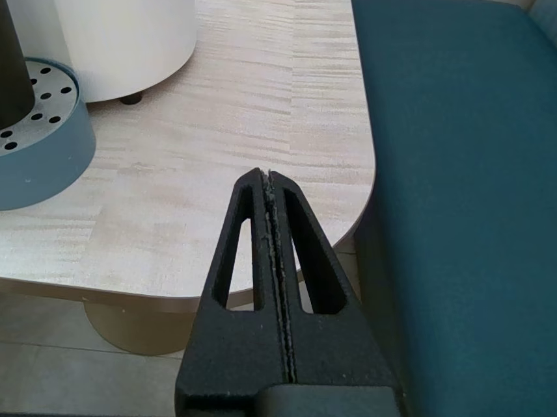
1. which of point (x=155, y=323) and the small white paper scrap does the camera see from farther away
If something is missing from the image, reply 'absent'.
absent
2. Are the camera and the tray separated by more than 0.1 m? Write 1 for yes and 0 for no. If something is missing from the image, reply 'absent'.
1
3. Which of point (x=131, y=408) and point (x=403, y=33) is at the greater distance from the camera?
Point (x=403, y=33)
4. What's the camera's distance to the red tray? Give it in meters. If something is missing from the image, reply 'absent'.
absent
